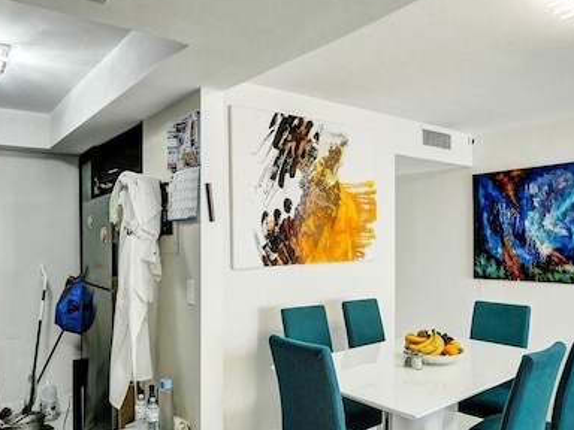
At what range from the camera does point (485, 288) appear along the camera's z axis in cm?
503

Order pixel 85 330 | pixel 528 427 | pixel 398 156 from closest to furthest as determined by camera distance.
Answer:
pixel 528 427, pixel 85 330, pixel 398 156

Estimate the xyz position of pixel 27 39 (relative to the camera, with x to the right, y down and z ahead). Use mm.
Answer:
(-1307, -884, 2315)

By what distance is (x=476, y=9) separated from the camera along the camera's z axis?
241 centimetres

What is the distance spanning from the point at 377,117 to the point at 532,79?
1.10 meters

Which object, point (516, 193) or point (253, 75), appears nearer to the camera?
point (253, 75)

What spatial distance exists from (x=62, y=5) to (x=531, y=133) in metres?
4.39

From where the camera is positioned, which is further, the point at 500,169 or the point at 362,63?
the point at 500,169

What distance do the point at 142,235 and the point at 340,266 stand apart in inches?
67.7

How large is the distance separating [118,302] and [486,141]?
4.03 metres

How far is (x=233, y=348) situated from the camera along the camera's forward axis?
10.3ft

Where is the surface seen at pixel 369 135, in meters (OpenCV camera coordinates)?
(0.64, -0.63, 4.02)

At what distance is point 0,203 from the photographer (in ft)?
11.9

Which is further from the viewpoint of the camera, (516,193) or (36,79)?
(516,193)

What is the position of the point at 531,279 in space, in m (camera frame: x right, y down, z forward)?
(2.19, 0.61, 4.71)

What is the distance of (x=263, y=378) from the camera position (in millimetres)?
3302

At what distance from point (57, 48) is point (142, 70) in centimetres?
62

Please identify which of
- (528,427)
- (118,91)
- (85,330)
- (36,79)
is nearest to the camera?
(528,427)

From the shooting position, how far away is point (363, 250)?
3.90 metres

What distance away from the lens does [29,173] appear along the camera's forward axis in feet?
12.4

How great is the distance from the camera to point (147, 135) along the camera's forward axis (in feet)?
9.46

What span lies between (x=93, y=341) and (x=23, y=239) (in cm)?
105

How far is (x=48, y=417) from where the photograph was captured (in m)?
3.57
